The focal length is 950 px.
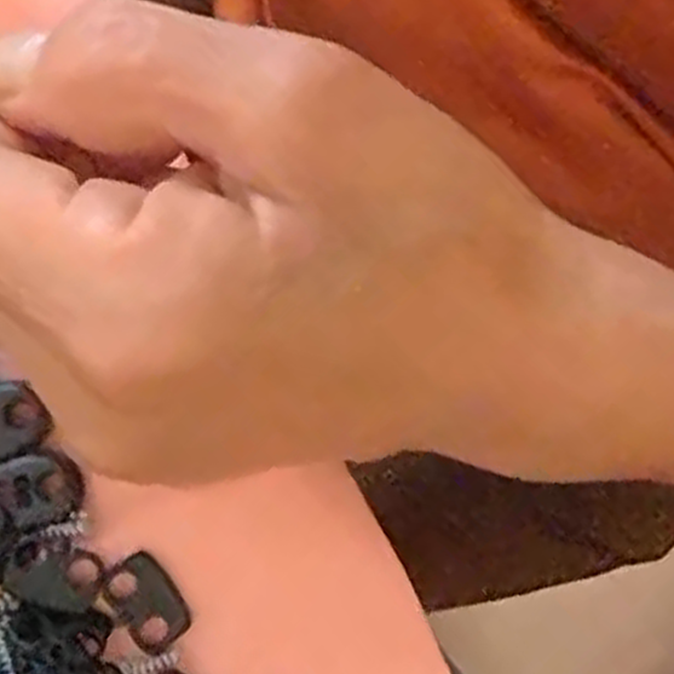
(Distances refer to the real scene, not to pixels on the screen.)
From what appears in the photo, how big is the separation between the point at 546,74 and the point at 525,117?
0.014 metres

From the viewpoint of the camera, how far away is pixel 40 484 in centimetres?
18.7

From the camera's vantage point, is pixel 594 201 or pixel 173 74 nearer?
pixel 173 74

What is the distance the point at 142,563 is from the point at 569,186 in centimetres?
16.3

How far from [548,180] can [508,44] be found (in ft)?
0.146

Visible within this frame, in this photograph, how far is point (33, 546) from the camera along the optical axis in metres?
0.184

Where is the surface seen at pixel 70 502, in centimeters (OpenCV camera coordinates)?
(-5.2, 3.3, 18.6)

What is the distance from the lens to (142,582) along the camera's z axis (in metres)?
0.186

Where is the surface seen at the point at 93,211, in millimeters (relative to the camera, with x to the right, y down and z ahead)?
(-34, -17, 130)

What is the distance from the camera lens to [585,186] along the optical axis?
0.899 feet

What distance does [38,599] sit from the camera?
0.182m

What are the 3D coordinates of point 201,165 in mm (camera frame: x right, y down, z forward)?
(-21, -26, 142)

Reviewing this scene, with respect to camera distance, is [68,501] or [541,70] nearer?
[68,501]

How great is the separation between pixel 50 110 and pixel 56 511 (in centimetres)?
8.2

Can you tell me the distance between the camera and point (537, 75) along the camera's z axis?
283 millimetres

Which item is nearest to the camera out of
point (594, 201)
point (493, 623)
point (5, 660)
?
point (5, 660)

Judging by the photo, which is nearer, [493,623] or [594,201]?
[493,623]

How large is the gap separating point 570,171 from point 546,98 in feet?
0.079

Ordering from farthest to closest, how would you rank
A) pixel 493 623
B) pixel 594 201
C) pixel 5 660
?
pixel 594 201, pixel 493 623, pixel 5 660

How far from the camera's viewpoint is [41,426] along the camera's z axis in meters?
0.189

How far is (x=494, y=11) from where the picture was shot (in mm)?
285

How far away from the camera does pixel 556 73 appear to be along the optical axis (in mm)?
281

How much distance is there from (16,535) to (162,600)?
0.102 feet
